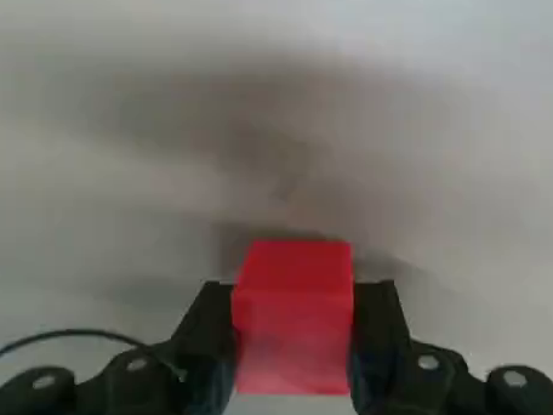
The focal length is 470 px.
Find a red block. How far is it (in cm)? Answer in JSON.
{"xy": [292, 295], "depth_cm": 12.2}
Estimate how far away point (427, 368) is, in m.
0.10
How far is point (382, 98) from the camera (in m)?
0.16
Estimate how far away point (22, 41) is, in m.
0.15
